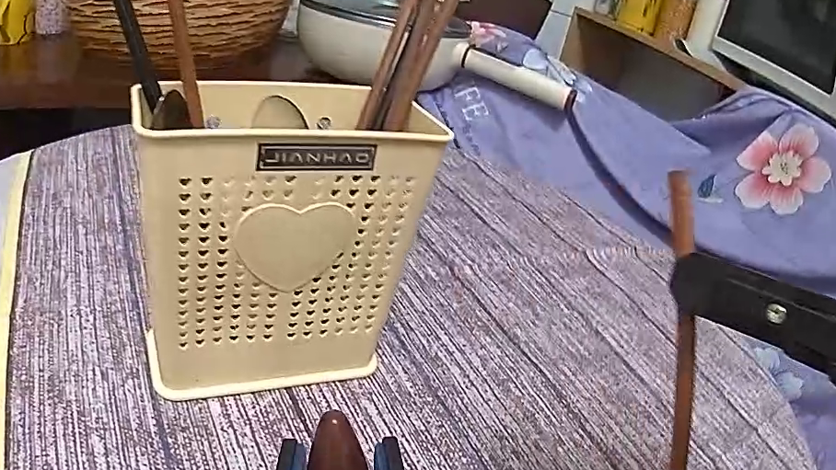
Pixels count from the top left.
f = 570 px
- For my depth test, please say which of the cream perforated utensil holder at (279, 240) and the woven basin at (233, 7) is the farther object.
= woven basin
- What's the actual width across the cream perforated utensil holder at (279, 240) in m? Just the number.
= 0.130
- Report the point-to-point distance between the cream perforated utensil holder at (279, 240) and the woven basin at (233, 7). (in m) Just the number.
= 0.628
